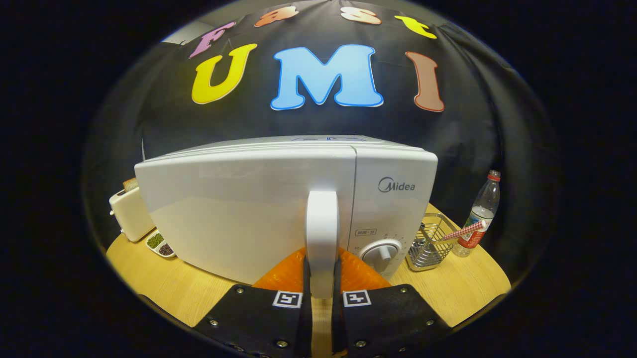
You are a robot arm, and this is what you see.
Q: Which is farther out, pixel (369, 92) or pixel (374, 187)? Format: JSON
A: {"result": "pixel (369, 92)"}
Q: Which is farther out, pixel (351, 264) or pixel (280, 225)? Format: JSON
A: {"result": "pixel (280, 225)"}
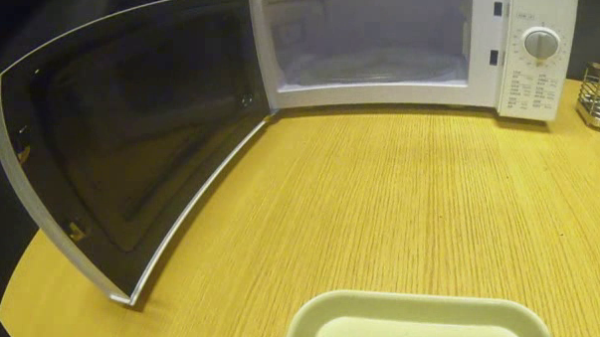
Q: Which is farther out, the worktop near (472, 206) or the plate near (413, 308)? Format: JSON
A: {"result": "worktop"}
Q: Which is farther out, the microwave near (413, 38) or the dial near (540, 43)? Format: JSON
A: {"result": "microwave"}
